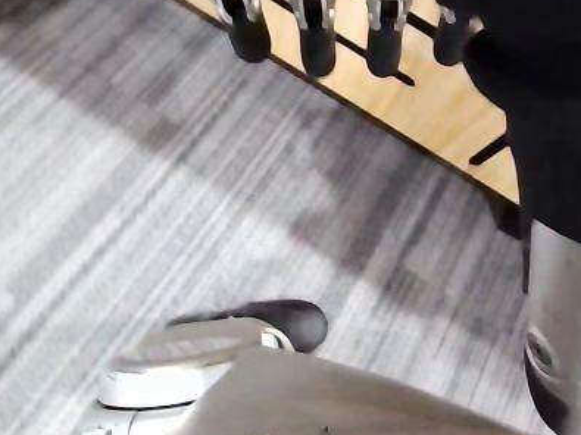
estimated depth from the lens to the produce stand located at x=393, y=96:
525 millimeters.
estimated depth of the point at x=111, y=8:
695 millimeters.
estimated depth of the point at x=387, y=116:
576 millimeters.
